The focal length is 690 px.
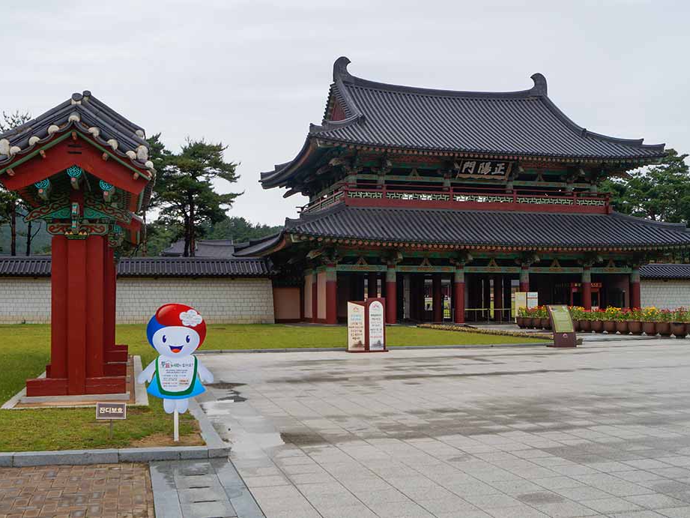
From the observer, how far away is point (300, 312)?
37.8m

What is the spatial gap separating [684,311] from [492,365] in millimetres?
13875

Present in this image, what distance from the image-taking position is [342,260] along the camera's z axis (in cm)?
3366

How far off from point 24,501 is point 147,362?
426 inches

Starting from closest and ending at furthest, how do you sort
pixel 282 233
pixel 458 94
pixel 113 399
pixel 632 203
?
pixel 113 399 < pixel 282 233 < pixel 458 94 < pixel 632 203

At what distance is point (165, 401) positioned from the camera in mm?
8043

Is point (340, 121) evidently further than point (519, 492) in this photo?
Yes

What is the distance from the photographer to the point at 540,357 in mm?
19013

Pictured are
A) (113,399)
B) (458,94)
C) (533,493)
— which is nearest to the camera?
(533,493)

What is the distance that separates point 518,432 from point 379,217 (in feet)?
83.7

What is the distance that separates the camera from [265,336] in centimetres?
2595

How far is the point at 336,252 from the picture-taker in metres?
32.2

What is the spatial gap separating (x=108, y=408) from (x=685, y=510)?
18.5 ft

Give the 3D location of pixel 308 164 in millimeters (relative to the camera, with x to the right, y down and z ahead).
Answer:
(-2001, -5152, 37614)

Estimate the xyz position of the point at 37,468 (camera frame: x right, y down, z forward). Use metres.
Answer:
(-3.06, 2.08, 6.87)

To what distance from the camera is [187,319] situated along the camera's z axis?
8.35 m

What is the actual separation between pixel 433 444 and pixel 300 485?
2172mm

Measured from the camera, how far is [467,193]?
3650 centimetres

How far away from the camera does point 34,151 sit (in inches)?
410

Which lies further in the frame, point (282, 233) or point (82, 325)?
point (282, 233)

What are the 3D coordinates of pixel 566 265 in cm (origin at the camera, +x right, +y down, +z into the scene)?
(1196, 36, 3717)

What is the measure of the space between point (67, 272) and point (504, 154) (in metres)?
28.0

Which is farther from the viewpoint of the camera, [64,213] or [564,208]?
[564,208]
